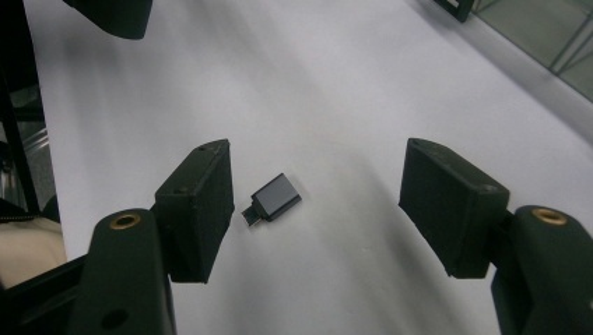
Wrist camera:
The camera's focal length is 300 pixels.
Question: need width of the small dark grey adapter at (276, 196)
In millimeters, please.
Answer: About 14mm.

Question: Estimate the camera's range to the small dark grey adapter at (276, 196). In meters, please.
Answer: About 0.132m.

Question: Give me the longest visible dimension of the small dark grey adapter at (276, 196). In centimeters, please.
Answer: Roughly 2.6cm at its longest.

